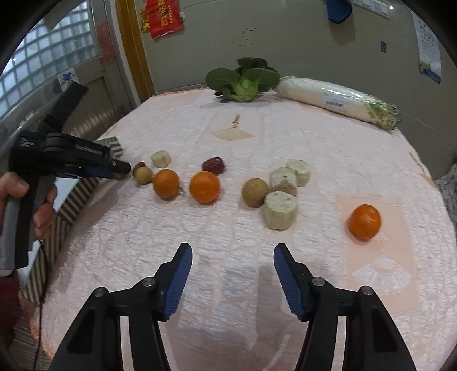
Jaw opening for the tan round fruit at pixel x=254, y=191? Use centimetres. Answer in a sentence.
A grasp on the tan round fruit at pixel x=254, y=191 requires a jaw opening of about 2.3cm.

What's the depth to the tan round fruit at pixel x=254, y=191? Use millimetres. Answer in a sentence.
Looking through the camera, the tan round fruit at pixel x=254, y=191 is about 165mm away.

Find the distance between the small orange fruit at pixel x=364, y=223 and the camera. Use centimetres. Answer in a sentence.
The small orange fruit at pixel x=364, y=223 lies at roughly 12.4cm from the camera.

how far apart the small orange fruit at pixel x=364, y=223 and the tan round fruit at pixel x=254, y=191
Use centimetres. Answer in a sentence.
Taking depth into account, the small orange fruit at pixel x=364, y=223 and the tan round fruit at pixel x=254, y=191 are 11.0cm apart.

